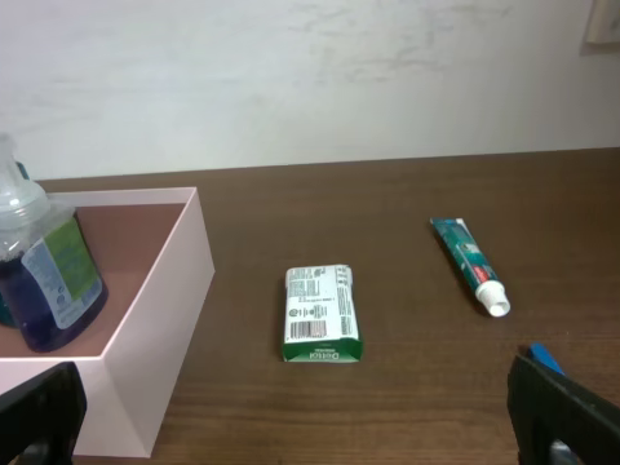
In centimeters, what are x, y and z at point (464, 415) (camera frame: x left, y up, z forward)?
(-9.7, -11.6, 27.0)

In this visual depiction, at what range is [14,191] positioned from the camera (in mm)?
284

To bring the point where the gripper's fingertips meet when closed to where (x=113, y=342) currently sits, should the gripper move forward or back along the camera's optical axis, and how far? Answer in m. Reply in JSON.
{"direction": "forward", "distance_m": 0.115}

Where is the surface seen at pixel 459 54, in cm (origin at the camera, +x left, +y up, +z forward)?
(-18.8, 22.5, 54.0)

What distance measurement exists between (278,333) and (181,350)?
0.076m

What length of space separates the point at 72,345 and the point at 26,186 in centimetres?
13.5

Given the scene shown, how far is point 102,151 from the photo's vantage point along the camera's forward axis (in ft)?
2.018

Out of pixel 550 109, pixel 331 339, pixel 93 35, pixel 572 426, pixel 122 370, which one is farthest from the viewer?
pixel 550 109

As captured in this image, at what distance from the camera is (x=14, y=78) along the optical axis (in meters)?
0.556

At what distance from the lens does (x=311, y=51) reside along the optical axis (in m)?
0.538

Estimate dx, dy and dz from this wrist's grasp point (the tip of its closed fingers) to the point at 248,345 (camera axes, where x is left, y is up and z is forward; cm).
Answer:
(4.2, -5.4, 23.1)

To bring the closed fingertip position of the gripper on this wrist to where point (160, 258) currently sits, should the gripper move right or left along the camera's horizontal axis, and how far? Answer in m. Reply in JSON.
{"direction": "left", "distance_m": 0.093}

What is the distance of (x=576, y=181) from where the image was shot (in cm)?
52.9

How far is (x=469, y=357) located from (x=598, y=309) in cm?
12.3

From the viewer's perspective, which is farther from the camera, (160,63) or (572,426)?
(160,63)

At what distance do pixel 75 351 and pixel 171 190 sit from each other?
0.154m

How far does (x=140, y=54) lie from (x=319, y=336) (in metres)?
0.458

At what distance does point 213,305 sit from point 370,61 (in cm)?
37.4

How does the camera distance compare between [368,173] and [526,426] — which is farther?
[368,173]

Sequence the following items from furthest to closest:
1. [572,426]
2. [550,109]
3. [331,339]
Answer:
1. [550,109]
2. [331,339]
3. [572,426]

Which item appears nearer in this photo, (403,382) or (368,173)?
(403,382)

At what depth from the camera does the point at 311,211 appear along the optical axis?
50.2 centimetres

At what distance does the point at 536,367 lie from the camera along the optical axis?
0.087 m

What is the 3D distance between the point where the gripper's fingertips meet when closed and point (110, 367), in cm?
15.0

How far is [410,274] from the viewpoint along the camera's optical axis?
39.1cm

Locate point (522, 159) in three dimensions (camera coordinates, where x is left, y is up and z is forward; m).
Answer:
(-0.290, 0.100, 0.589)

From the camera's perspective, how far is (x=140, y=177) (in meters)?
0.623
